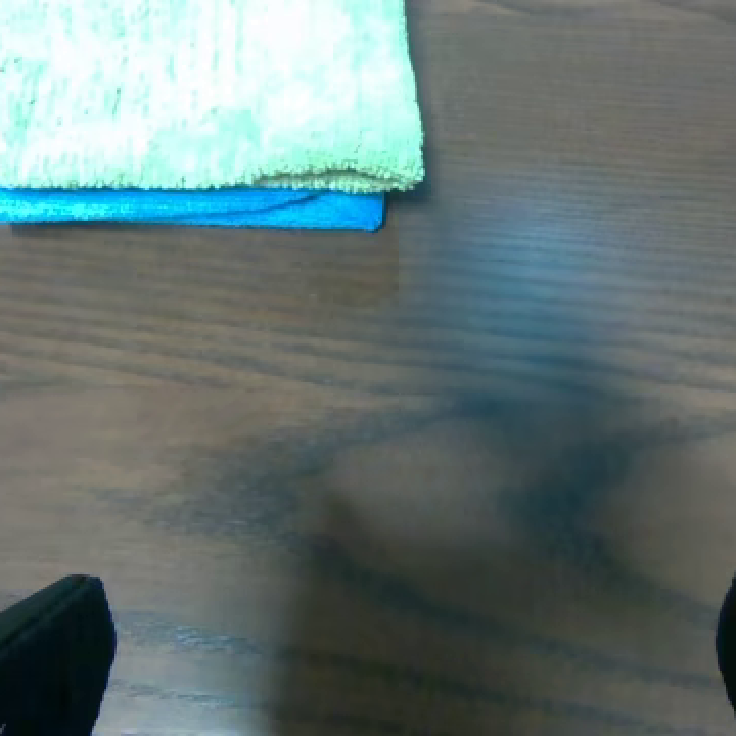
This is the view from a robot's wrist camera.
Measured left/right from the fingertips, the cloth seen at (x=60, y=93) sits 4in left.
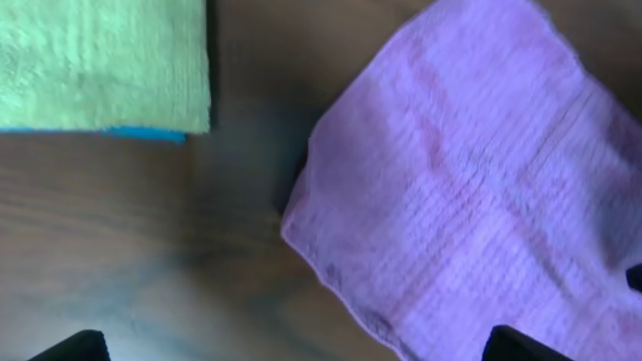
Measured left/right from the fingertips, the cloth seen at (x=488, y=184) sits 6in right.
